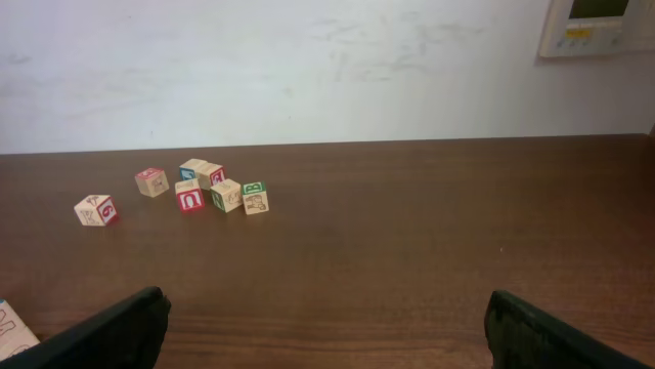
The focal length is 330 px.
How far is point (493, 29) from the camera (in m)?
0.52
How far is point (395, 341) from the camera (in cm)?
26.8
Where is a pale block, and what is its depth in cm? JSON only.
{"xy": [191, 165], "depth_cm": 49.7}
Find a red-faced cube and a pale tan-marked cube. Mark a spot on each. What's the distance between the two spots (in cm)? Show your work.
Red-faced cube: at (187, 188), depth: about 43.8 cm
Pale tan-marked cube: at (150, 178), depth: about 47.6 cm
Offset across the image: about 7.0 cm
Depth offset = 47.6 - 43.8 = 3.8 cm
Total distance = sqrt(offset across the image^2 + depth offset^2) = sqrt(7.0^2 + 3.8^2) = 8.0 cm
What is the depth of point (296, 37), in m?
0.54
